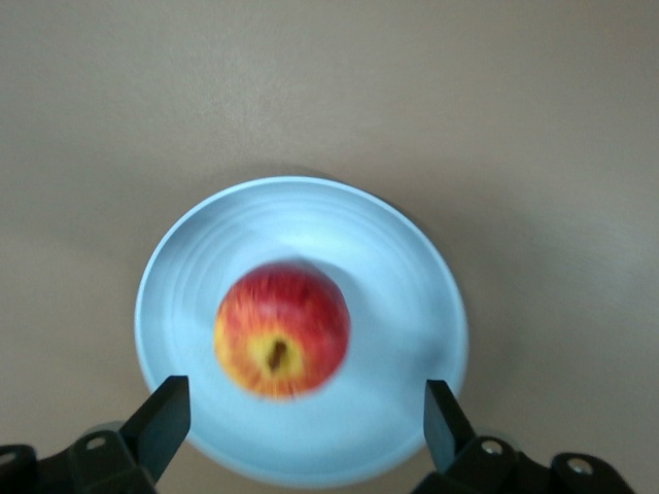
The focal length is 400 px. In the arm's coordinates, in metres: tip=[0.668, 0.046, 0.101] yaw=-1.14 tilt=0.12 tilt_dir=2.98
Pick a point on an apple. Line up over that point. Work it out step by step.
Apple: at (282, 330)
Going straight down, the gripper lands at: (317, 358)
Offset right in the picture ≈ -0.017 m
Offset up in the picture ≈ 0.016 m
Picture right, in the arm's axes = (cos(yaw), sin(yaw)) = (cos(-1.14), sin(-1.14)) = (0.418, -0.909)
Picture up, in the arm's axes = (-sin(yaw), cos(yaw)) = (0.909, 0.418)
Move = offset right × picture right + offset up × picture up = -0.017 × (0.418, -0.909) + 0.016 × (0.909, 0.418) = (0.007, 0.022) m
New position = tip + move = (0.668, 0.046) + (0.007, 0.022) = (0.675, 0.068) m
Length of the move = √(0.007² + 0.022²) = 0.023 m
Lined up to begin with (within 0.02 m)? 0.023 ≥ 0.02, so no
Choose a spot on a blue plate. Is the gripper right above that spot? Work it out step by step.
Blue plate: at (401, 268)
Going straight down, the gripper lands at: (317, 358)
Offset right in the picture ≈ 0.047 m
Offset up in the picture ≈ 0.036 m
Picture right, in the arm's axes = (cos(yaw), sin(yaw)) = (cos(-1.14), sin(-1.14)) = (0.418, -0.909)
Picture up, in the arm's axes = (-sin(yaw), cos(yaw)) = (0.909, 0.418)
Move = offset right × picture right + offset up × picture up = 0.047 × (0.418, -0.909) + 0.036 × (0.909, 0.418) = (0.052, -0.028) m
New position = tip + move = (0.668, 0.046) + (0.052, -0.028) = (0.720, 0.018) m
Length of the move = √(0.052² + (-0.028)²) = 0.059 m
Lined up (within 0.02 m)? 0.059 ≥ 0.02, so no
